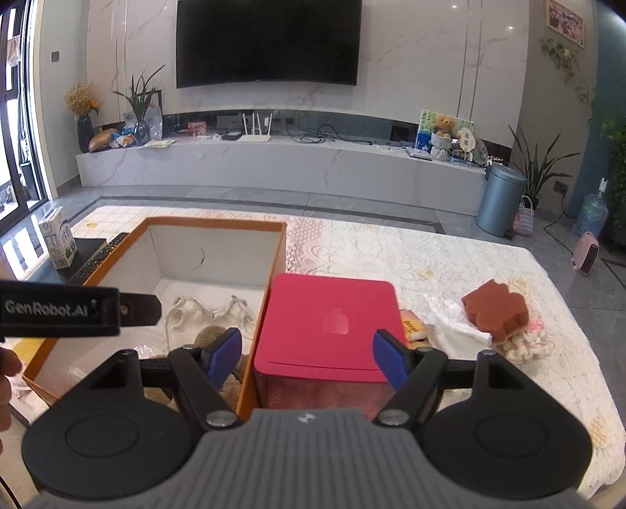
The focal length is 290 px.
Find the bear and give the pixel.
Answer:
[211, 335]

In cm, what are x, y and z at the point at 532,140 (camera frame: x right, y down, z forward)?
(152.3, -83.5, 143.5)

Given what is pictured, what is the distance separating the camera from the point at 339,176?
5.231ft

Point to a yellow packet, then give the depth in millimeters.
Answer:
(413, 329), 308 millimeters

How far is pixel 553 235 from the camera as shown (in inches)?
59.14

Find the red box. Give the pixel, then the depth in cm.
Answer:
(333, 325), 21.6 cm

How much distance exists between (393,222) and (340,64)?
36.45 inches

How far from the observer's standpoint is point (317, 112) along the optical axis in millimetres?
1622

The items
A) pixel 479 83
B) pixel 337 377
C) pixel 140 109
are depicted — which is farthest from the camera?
pixel 140 109

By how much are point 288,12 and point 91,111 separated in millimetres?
1681

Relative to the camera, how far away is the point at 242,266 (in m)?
0.392

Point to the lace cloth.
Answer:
[430,259]

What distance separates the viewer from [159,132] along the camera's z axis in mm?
1715

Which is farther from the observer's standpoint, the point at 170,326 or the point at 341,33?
the point at 341,33

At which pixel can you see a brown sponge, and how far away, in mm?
(495,309), 312 mm

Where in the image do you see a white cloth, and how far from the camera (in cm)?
[454,325], 31.1 cm

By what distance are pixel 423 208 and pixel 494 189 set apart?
44.4 centimetres

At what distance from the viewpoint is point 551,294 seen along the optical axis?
422 mm

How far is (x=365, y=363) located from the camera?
0.188 m

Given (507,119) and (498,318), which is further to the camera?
(507,119)

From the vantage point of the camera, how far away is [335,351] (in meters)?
0.196

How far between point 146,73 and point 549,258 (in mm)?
2836

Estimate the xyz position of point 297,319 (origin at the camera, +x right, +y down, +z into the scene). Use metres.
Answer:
(-0.009, 0.043, 0.220)
